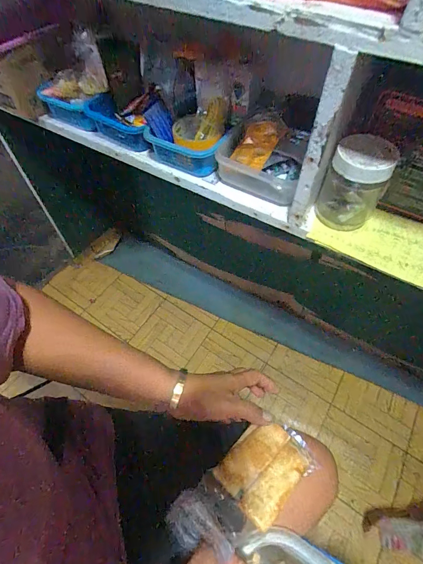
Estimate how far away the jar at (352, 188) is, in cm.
40.2
